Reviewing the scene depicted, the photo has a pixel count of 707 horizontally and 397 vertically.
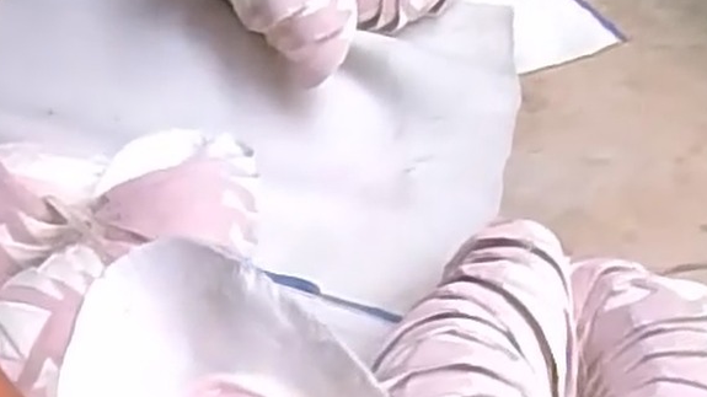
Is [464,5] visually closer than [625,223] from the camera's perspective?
No

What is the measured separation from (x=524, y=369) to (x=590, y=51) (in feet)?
2.393

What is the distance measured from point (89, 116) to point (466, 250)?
611 millimetres

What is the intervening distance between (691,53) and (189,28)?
0.741m

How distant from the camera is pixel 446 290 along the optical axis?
2.714ft

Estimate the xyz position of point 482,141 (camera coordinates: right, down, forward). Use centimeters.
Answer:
(16.0, -7.0, 114.8)

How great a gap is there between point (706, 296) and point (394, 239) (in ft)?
1.195

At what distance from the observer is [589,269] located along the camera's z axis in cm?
90.0

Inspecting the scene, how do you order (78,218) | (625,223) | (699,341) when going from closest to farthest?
(699,341)
(78,218)
(625,223)

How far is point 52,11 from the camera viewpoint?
4.569 ft

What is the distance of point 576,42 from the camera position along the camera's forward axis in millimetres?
1363

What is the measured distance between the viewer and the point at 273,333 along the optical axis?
0.446 meters

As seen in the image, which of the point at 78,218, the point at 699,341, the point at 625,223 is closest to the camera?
the point at 699,341

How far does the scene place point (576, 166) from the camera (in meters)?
1.152

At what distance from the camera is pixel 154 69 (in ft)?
4.264

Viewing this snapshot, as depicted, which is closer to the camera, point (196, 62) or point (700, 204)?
point (700, 204)

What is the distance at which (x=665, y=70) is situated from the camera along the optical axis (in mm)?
1335

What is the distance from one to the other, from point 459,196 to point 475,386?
1.295 ft

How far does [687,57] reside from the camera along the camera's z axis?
1355 mm

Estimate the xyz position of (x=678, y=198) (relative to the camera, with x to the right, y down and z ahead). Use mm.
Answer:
(397, 0, 1128)

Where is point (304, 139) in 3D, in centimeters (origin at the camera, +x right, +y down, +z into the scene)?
(-6.0, -7.4, 116.2)

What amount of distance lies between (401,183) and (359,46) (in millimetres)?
234

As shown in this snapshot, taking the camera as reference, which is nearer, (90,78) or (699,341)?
(699,341)
